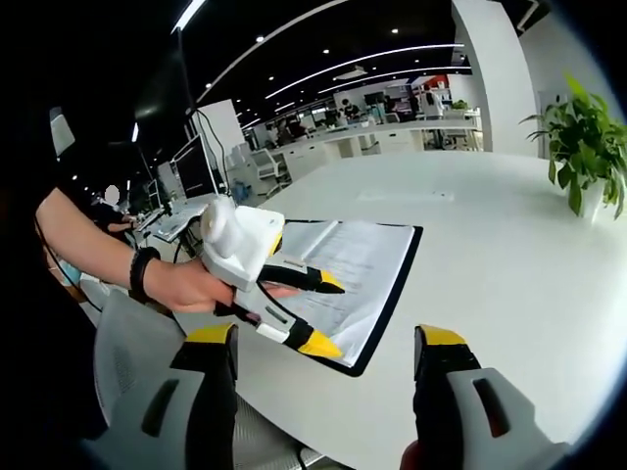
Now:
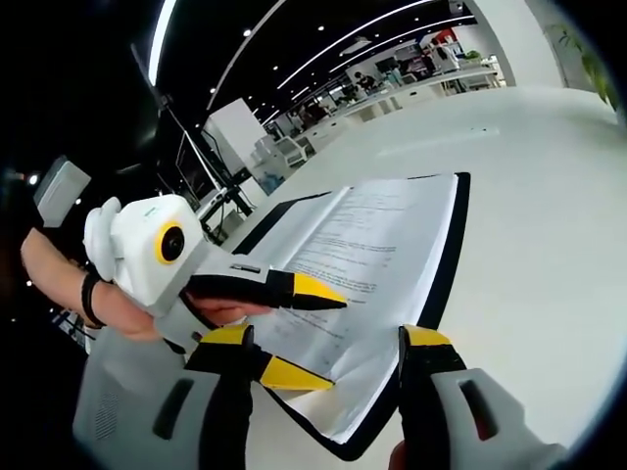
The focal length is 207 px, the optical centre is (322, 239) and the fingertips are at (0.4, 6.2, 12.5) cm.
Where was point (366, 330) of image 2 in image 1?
[357, 307]
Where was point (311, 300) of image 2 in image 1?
[329, 286]
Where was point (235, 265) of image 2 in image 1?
[287, 261]
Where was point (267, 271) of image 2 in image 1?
[306, 267]
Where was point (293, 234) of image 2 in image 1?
[295, 247]
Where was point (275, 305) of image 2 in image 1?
[306, 288]
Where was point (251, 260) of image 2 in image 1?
[295, 259]
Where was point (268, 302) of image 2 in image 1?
[303, 288]
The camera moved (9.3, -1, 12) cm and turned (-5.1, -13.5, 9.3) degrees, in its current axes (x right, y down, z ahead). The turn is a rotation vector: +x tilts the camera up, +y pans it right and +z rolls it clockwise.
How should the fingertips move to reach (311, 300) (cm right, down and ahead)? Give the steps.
Same point in image 1: (329, 286)
Lens distortion: small
With the camera's turn undone = (329, 286) rotated by (5.1, 13.5, -9.3) degrees = (385, 263)
Disparity in x = 385 - 311 = 74 px
Pixels from centre = 385 - 322 = 63 px
Depth = (focal length * move right - pixels from centre * move ahead) / disparity = (207 * 9.3 - 63 * 12) / 74 = (1925.1 - 756) / 74 = 1169.1 / 74 = 15.8 cm
Right of the camera ~ -0.9 cm
Down from the camera ~ 4.8 cm
From the fingertips = (right, down, depth) - fingertips = (-0.9, 4.8, 15.8) - (0.4, 6.2, 12.5) = (-1.3, -1.4, 3.3) cm
Between the fingers? no
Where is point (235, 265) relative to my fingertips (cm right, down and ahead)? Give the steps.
Same point in image 1: (287, 261)
Lens distortion: small
With the camera's turn undone = (287, 261) rotated by (5.1, 13.5, -9.3) degrees = (338, 244)
Disparity in x = 338 - 235 = 103 px
Pixels from centre = 338 - 322 = 16 px
Depth = (focal length * move right - pixels from centre * move ahead) / disparity = (207 * 9.3 - 16 * 12) / 103 = (1925.1 - 192) / 103 = 1733.1 / 103 = 16.8 cm
Right of the camera ~ -7.6 cm
Down from the camera ~ 2.3 cm
From the fingertips = (right, down, depth) - fingertips = (-7.6, 2.3, 16.8) - (0.4, 6.2, 12.5) = (-8.0, -3.9, 4.3) cm
Between the fingers? no
